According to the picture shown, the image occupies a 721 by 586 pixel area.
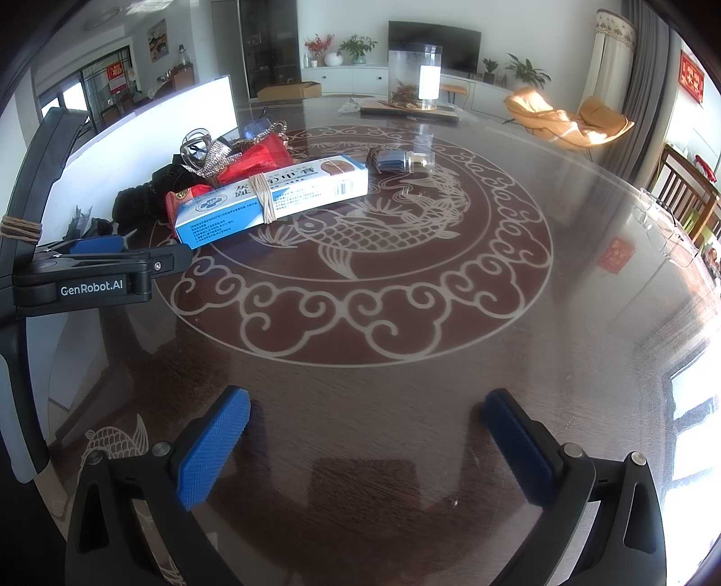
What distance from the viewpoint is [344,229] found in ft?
0.592

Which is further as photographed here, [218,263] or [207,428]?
[218,263]

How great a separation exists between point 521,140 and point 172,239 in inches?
19.46

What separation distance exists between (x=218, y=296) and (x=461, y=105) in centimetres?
275.6

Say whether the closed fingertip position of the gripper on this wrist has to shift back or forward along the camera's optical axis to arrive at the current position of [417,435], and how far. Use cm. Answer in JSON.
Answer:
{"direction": "back", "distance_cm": 2.3}

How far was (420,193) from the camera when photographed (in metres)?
0.210

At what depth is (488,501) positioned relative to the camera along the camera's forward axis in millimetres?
87

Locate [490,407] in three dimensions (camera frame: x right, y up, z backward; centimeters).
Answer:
(5.3, -4.1, -10.4)

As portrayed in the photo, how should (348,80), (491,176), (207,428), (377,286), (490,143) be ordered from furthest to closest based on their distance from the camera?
(348,80) → (490,143) → (491,176) → (377,286) → (207,428)

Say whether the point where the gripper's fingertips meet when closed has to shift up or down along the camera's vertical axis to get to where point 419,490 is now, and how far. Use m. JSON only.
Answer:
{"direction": "down", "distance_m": 0.035}

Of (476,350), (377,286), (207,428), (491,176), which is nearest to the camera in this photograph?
(207,428)

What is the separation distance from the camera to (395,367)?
0.409ft

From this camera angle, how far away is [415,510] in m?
0.088

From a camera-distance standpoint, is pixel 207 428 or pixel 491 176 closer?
pixel 207 428

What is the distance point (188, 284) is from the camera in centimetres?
15.4

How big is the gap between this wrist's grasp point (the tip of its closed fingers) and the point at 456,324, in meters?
0.055

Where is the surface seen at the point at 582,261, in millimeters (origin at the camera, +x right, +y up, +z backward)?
(176, 39, -172)

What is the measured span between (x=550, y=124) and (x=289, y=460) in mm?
1912

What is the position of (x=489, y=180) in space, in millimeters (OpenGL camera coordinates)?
(122, 127, -233)

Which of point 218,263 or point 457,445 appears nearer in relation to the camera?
point 457,445

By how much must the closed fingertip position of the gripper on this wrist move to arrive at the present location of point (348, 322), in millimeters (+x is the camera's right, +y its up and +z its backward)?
(-9, 30, -9)

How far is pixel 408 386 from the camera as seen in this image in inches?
4.70

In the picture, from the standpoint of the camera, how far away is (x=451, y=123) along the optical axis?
0.349 meters

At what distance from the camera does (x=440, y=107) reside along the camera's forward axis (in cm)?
36.7

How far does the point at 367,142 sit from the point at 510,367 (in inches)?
10.99

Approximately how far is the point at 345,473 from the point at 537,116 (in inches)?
77.27

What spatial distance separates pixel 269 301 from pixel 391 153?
0.522 feet
